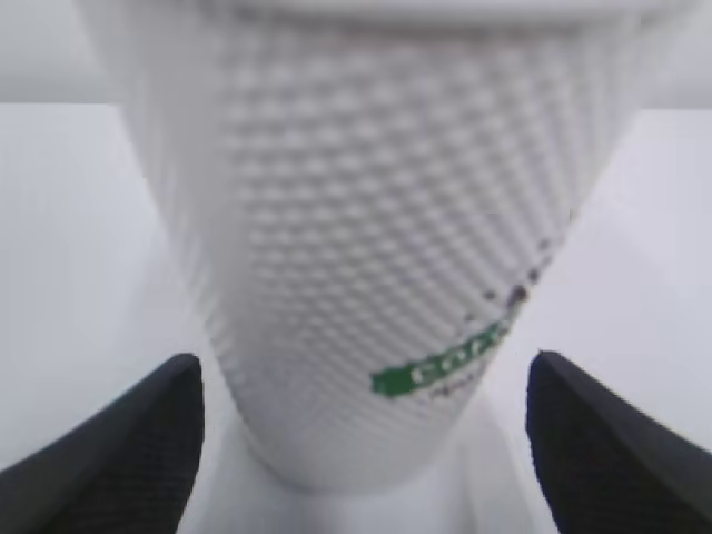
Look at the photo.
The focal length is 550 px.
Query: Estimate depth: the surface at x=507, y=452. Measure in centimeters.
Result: Around 12.9 centimeters.
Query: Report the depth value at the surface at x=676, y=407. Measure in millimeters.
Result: Around 140 millimeters.
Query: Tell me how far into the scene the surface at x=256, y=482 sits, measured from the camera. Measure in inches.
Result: Around 4.8 inches.
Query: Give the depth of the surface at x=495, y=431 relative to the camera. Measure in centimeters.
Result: Around 13.3 centimeters.
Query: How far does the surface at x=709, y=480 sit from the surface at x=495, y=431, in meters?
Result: Around 0.066 meters.
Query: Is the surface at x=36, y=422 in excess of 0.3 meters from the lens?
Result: No.
